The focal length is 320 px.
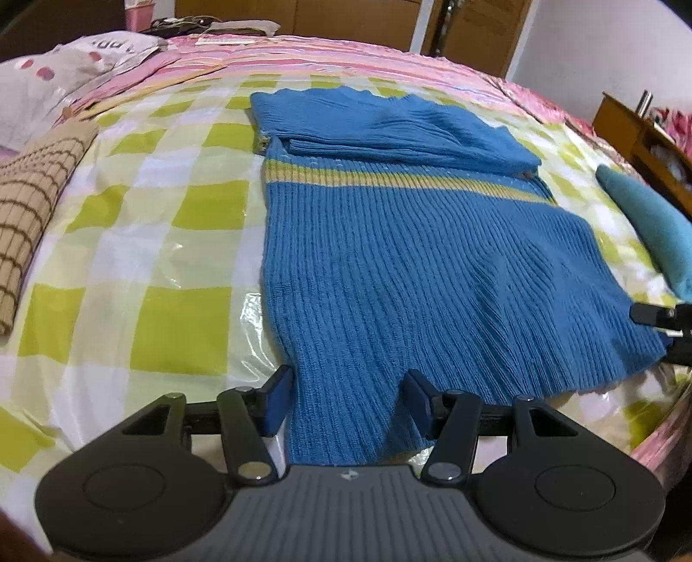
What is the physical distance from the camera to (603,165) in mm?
441

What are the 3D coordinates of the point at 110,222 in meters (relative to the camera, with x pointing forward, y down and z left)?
(0.193, -0.060, 0.183)

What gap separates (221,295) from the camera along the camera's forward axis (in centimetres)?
17.7

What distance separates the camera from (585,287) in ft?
0.728

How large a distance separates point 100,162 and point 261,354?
0.919 feet

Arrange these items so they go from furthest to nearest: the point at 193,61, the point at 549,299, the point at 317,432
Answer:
1. the point at 193,61
2. the point at 549,299
3. the point at 317,432

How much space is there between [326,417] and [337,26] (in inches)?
93.32

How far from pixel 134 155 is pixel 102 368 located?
0.225 m

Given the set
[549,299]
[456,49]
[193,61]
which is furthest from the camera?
[456,49]

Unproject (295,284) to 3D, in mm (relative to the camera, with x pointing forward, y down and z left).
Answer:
(176, -9, 30)

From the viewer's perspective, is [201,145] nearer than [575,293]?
No

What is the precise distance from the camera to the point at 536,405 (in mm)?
83

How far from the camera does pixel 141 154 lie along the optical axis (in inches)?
9.74

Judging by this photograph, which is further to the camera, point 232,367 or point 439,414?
point 232,367

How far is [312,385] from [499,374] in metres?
0.102

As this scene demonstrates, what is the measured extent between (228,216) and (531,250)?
24.3 cm

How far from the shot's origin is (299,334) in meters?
0.160

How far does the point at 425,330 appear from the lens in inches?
6.95

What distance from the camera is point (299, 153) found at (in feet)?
0.872

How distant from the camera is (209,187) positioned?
0.234 metres

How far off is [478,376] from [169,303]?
18.0cm

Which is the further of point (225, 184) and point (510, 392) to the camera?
point (225, 184)

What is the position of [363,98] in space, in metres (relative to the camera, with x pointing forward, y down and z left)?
(0.385, -0.280, -0.021)
